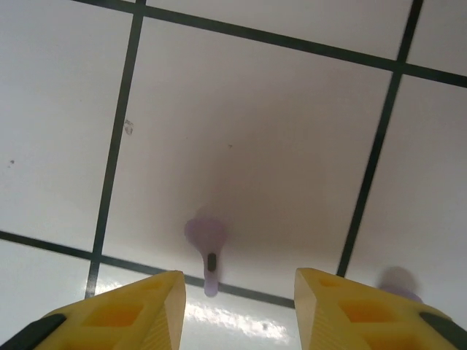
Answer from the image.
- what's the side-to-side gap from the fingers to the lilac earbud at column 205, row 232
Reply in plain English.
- Maybe 1.3 centimetres left.
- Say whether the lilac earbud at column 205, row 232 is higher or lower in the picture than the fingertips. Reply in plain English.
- In the picture, the lilac earbud at column 205, row 232 appears higher than the fingertips.
